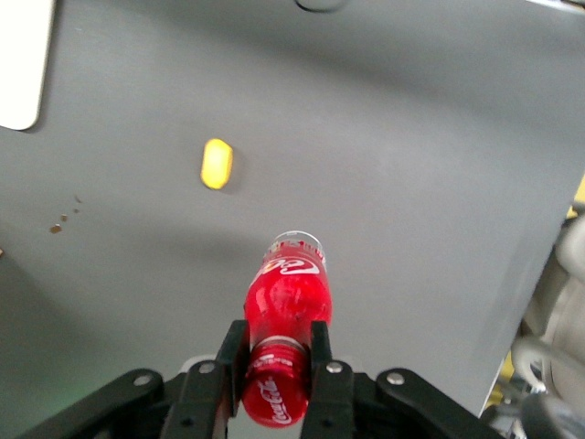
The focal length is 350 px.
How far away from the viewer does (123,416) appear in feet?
0.309

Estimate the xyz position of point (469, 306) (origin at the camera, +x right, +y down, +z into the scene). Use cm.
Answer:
(32.3, 16.3, 65.6)

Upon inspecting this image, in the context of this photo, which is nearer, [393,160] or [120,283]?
[393,160]

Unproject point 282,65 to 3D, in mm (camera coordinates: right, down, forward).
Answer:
(-23, -258, 586)

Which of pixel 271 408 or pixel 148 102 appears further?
pixel 148 102

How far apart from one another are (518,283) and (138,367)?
0.741 m

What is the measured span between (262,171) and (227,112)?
11.6cm

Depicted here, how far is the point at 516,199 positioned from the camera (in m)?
0.621

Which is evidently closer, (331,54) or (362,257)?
(331,54)

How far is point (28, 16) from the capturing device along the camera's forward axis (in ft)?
1.889

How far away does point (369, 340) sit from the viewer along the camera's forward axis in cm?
66.9

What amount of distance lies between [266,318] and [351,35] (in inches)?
21.87

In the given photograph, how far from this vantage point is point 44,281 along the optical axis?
0.655 metres

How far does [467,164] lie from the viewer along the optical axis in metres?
0.611

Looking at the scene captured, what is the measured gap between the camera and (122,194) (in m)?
0.626

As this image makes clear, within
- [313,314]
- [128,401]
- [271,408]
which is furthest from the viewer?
[313,314]

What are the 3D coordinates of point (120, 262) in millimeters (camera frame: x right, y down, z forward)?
(-326, 80, 648)

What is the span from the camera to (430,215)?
627 millimetres

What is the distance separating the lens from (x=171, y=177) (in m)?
0.620

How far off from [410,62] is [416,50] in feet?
0.068

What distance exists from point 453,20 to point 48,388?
1008 millimetres

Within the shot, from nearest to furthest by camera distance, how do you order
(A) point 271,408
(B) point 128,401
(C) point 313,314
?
(B) point 128,401 < (A) point 271,408 < (C) point 313,314

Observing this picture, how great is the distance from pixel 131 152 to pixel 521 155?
681 millimetres
